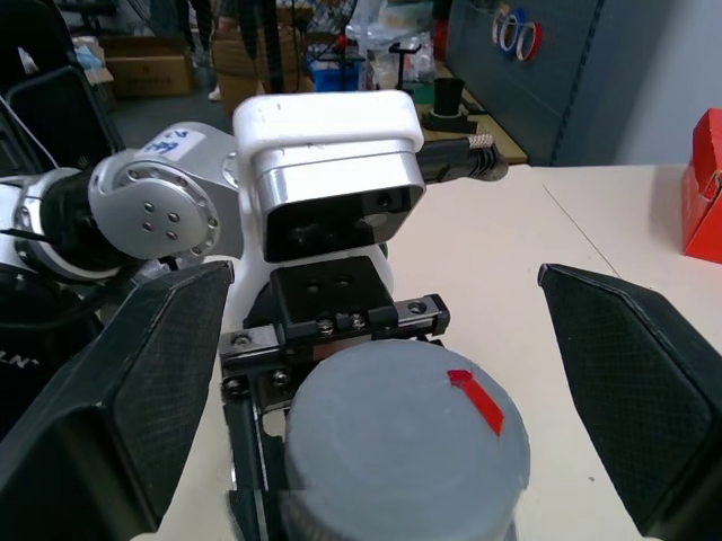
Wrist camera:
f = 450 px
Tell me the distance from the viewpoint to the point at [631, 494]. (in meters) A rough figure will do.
0.07 m

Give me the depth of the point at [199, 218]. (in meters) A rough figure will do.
0.21 m

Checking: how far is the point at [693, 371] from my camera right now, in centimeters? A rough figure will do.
6 cm

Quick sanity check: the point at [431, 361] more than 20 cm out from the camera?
No

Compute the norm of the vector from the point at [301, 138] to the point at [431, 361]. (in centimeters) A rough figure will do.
6 cm

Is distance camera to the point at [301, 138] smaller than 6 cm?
No

